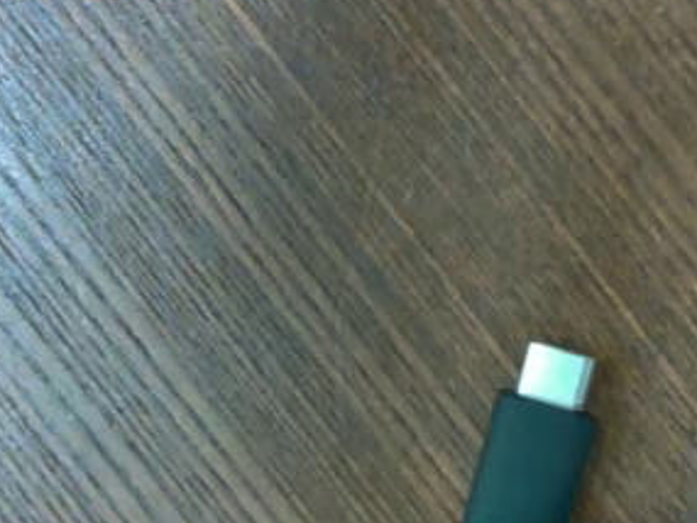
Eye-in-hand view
- pixel <143, 45> range from camera: 10.5cm
- camera-to-pixel <150, 47> distance: 10.5cm
- lens-to-pixel <260, 94> distance: 10.2cm
- camera range to pixel <89, 321>: 10.6cm
- pixel <121, 37> observed depth: 10.6cm
